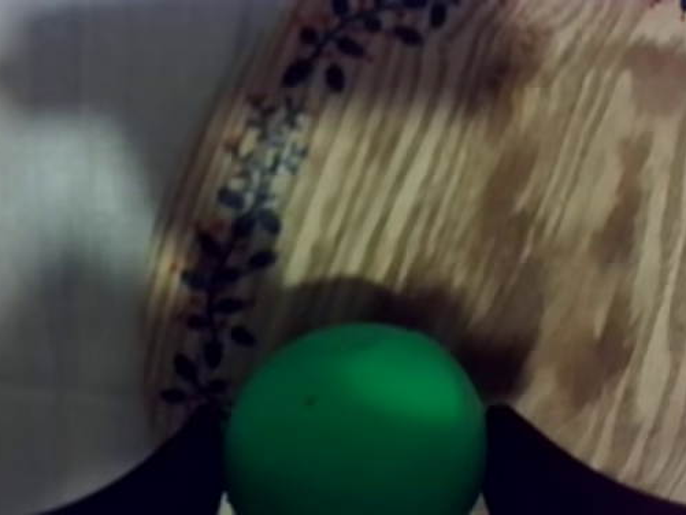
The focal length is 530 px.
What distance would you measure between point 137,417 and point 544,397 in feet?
0.467

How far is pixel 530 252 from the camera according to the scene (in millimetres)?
158

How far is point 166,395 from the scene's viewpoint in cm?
16.2

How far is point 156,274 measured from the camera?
154 millimetres

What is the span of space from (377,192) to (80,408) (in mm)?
130

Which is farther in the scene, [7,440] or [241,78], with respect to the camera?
[7,440]

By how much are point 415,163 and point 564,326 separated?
7.4cm

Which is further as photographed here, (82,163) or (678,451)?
(678,451)

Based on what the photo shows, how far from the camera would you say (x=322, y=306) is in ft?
0.516

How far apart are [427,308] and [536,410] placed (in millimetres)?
57

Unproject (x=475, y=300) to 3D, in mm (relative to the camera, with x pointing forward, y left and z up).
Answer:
(160, -41, -13)

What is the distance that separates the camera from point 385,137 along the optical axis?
0.148 meters

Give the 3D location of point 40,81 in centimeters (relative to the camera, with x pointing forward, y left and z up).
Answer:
(14.4, 9.8, 5.7)

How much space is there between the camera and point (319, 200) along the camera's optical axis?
0.150 metres

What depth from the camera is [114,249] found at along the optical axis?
0.518 ft

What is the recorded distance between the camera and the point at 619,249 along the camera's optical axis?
6.25 inches

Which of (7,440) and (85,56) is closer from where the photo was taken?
(85,56)
